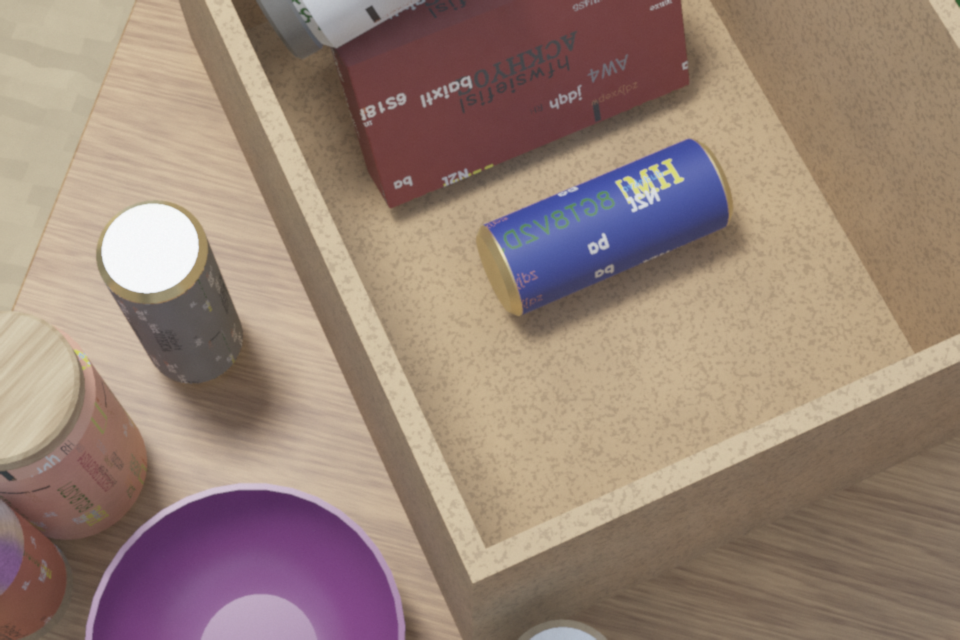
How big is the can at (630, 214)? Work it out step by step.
True span: about 13.8 cm
Opposite edges: (487, 276), (724, 174)
Span in the image = sqrt((724 - 487)^2 + (276 - 174)^2) = 258 px
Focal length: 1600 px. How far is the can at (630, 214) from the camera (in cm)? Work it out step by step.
Distance from the camera = focal length * true span / span in the image = 1600 * 13.8 / 258 = 85.6 cm
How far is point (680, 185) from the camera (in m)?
0.855
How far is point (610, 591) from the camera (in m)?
0.814
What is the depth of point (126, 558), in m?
0.792
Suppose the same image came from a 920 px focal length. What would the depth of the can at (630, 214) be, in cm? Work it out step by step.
Distance from the camera = focal length * true span / span in the image = 920 * 13.8 / 258 = 49.2 cm
